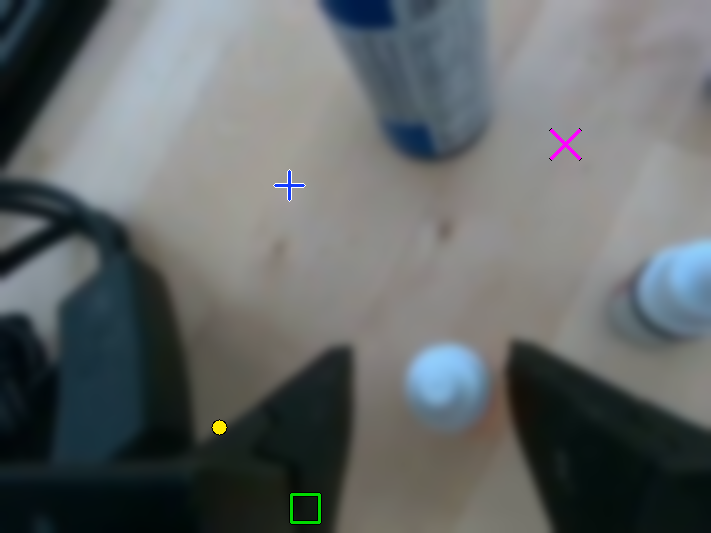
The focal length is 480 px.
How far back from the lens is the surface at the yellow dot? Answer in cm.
Roughly 14.3 centimetres.
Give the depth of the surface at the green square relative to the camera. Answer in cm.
Roughly 6.7 centimetres.
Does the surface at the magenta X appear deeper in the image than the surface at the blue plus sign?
No.
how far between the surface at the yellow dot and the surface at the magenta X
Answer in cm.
Roughly 12.9 centimetres.
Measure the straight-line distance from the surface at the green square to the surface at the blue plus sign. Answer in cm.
Roughly 10.7 centimetres.
